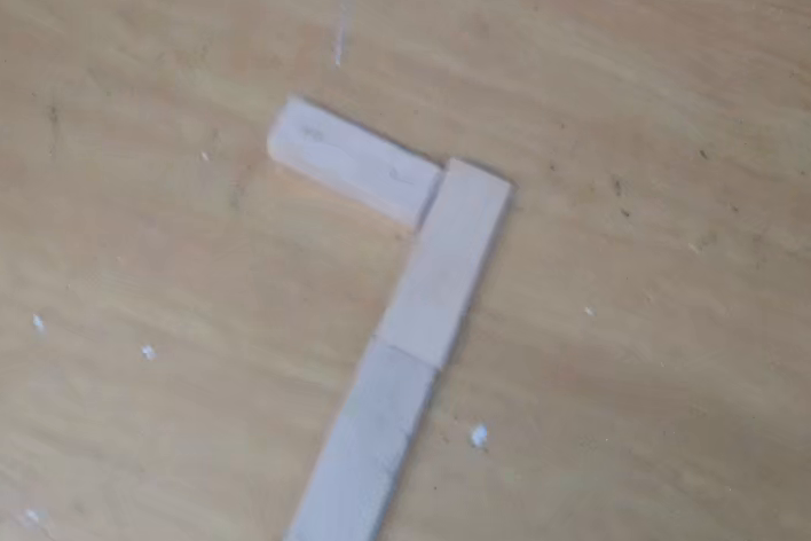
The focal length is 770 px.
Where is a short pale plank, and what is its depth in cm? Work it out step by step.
Position in the image: (434, 292)
Edges: (408, 353), (486, 171)
Span in pixels = sqrt((486 - 408)**2 + (353 - 171)**2) = 198 px
Physical span ~ 8.8 cm
Distance from the camera = focal length * physical span / span in pixels = 770 * 8.8 / 198 = 34.2 cm
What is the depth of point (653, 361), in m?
0.33
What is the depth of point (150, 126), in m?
0.35
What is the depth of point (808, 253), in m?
0.35
